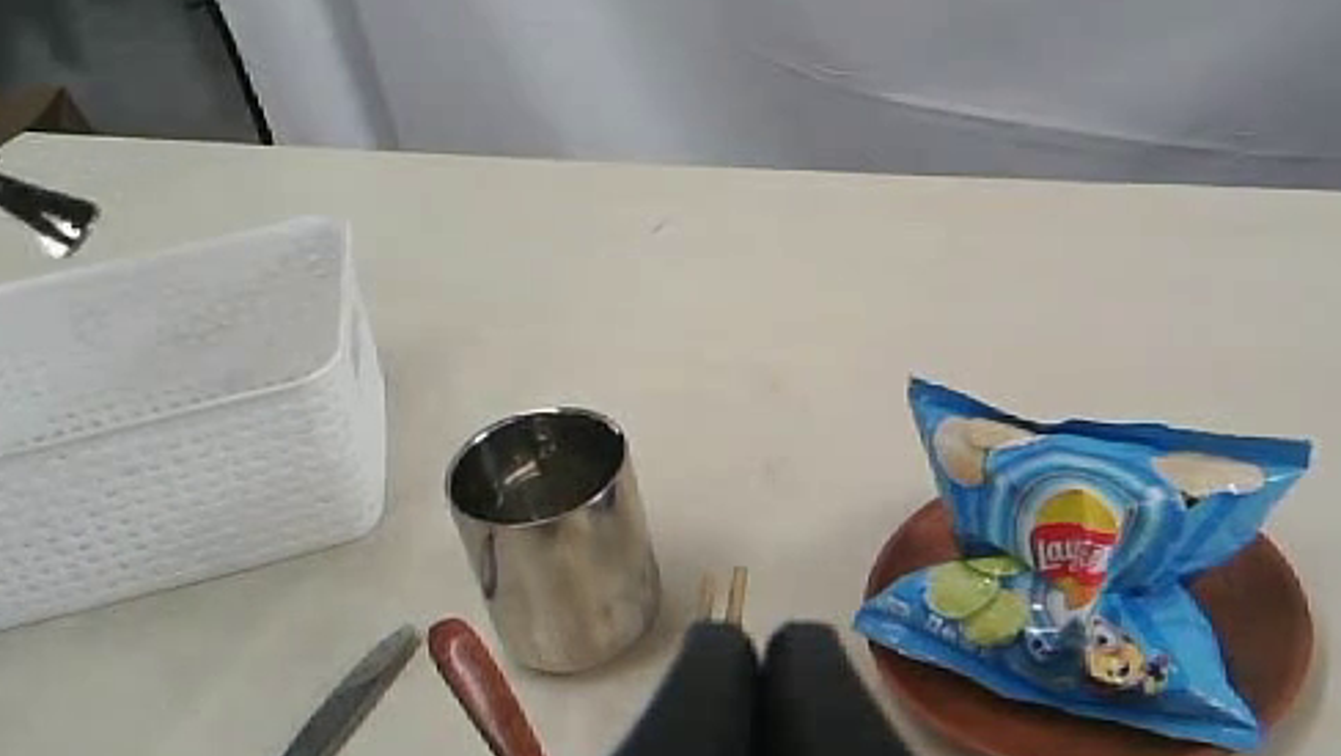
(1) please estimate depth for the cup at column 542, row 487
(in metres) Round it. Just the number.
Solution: 0.52
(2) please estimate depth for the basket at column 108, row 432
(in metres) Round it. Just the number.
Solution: 0.53
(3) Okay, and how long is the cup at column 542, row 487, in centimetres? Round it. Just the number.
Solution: 10
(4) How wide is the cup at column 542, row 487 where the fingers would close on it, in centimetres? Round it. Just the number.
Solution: 6
